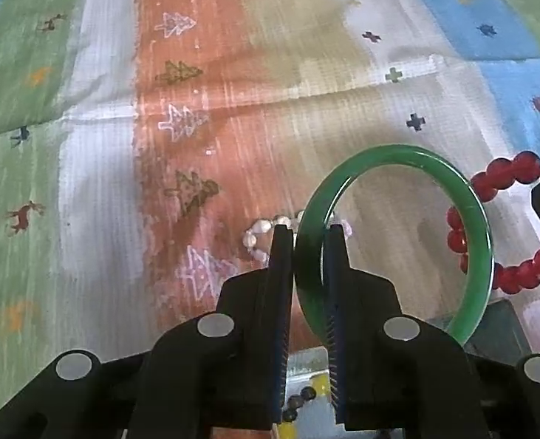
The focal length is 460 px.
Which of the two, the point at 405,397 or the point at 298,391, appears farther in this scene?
the point at 298,391

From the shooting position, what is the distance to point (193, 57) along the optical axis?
1.315ft

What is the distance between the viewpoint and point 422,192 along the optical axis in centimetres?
33.5

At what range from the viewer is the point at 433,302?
29.5 cm

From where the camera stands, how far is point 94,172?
0.338m

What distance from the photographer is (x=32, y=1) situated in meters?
0.446

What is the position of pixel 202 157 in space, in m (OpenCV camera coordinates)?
(-0.053, -0.048, 0.350)

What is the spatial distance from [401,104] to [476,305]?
276mm

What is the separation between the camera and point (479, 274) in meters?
0.134

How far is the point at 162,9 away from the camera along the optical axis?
43.3 centimetres

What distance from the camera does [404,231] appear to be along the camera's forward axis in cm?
32.1

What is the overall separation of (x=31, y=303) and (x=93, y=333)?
0.178ft

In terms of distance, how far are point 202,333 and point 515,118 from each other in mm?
383

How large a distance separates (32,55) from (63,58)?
0.040m

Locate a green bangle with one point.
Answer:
(476, 233)

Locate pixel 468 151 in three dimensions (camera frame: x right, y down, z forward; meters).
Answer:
(0.165, -0.052, 0.349)

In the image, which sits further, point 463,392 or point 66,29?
point 66,29

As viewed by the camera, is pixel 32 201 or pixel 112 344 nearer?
pixel 112 344
